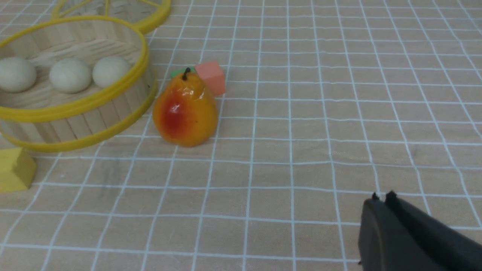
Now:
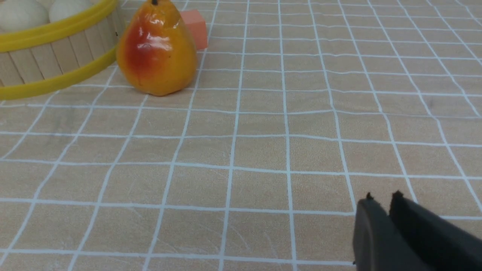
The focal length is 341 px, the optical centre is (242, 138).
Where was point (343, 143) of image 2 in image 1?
[338, 194]
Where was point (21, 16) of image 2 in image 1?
[68, 78]
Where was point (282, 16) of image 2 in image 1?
[291, 56]
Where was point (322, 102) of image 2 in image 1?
[322, 153]
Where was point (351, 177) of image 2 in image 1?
[342, 226]
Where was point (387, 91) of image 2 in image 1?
[378, 140]
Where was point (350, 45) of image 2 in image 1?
[349, 89]
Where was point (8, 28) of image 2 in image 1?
[58, 88]
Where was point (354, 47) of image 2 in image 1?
[353, 91]
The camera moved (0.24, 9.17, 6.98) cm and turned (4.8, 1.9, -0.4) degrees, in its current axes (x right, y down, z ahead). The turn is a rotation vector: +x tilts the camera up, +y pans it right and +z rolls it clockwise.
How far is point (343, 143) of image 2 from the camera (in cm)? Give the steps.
In image 1: (338, 194)
Lens distortion: small
Without the rotation = (338, 194) rotated by (-4.8, -1.9, 0.4) degrees = (327, 224)
Disparity in y = 224 - 143 = 81 px
Pixels from centre = 224 - 138 = 86 px
Depth = (focal length * move down - pixels from centre * move ahead) / disparity = (341 * 9.17 - 86 * 6.98) / 81 = (3126.97 - 600.28) / 81 = 2526.69 / 81 = 31.2 cm
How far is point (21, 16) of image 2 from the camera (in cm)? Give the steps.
In image 1: (68, 78)
Lens distortion: small
Without the rotation = (68, 78) rotated by (-4.8, -1.9, 0.4) degrees = (56, 105)
Disparity in y = 105 - 16 = 89 px
Pixels from centre = 105 - 138 = -33 px
Depth = (focal length * move down - pixels from centre * move ahead) / disparity = (341 * 9.17 - (-33) * 6.98) / 89 = (3126.97 - (-230.34)) / 89 = 3357.31 / 89 = 37.7 cm
